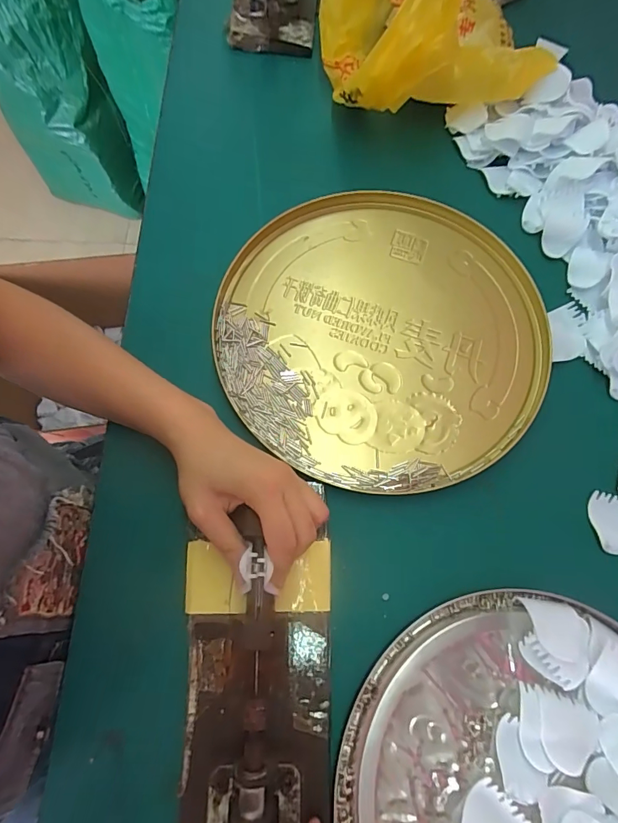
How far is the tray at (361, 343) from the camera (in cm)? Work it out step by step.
Endpoints: (210, 343), (552, 343)
True size ≈ 31.5 cm
Size in the image = 552 − 210 = 342 px
Focal length ≈ 430 px
Distance = focal length × true size ÷ size in the image = 430 × 31.5 ÷ 342 = 39.6 cm
